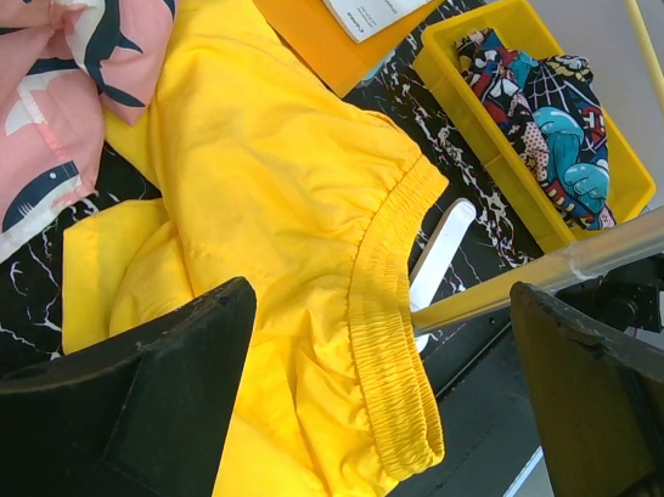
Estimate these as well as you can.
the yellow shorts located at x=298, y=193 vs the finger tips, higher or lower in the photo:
higher
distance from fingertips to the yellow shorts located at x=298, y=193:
32.9 cm
